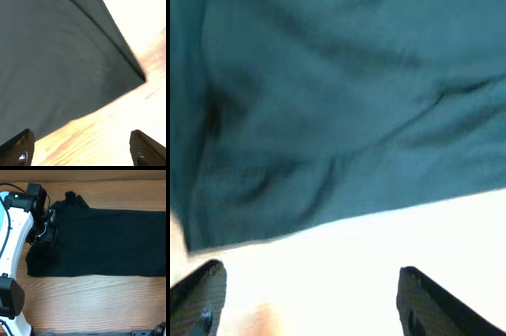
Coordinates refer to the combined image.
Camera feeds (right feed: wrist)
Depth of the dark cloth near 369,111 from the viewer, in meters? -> 0.239 meters.
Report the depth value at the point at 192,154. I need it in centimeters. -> 22.6 centimeters.
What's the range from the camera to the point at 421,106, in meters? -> 0.248 meters.
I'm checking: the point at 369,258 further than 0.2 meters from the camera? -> Yes.
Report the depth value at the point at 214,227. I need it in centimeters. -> 25.3 centimeters.
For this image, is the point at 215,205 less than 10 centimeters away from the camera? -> No.
